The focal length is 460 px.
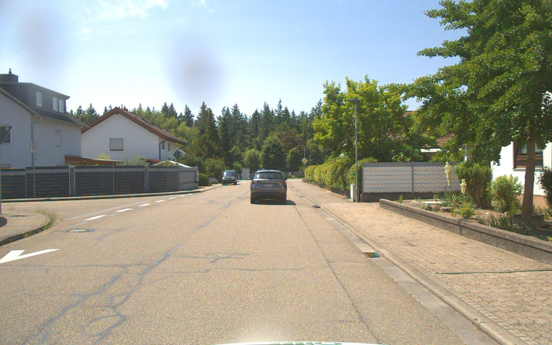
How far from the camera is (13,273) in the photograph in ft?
23.7

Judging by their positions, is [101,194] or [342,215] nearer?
[342,215]

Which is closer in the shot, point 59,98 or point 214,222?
point 214,222

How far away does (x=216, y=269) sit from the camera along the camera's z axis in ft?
23.9

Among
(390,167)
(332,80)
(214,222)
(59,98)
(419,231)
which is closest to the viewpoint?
(419,231)

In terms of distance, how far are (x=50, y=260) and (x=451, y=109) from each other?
30.0 ft

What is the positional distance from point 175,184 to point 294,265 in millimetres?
31523

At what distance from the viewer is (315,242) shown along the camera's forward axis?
32.8 feet

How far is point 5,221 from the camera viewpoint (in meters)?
13.8

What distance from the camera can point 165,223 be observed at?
13.5 m

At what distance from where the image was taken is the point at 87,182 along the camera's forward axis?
1215 inches

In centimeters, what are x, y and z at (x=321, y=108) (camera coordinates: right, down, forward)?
(236, -339, 2697)

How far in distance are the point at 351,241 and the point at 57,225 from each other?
8864mm

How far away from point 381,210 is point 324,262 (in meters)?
9.90

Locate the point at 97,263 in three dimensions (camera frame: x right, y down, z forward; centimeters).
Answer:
(-309, 151, 784)

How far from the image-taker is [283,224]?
13.4 meters

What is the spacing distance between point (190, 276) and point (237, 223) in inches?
270

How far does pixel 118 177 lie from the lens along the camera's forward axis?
32106mm

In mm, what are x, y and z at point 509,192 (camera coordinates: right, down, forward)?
(7481, 706, 15164)

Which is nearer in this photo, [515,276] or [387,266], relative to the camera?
[515,276]

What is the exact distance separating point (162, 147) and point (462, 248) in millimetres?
48197

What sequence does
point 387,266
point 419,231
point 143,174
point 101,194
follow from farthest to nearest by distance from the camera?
point 143,174, point 101,194, point 419,231, point 387,266

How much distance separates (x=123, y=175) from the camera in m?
32.6
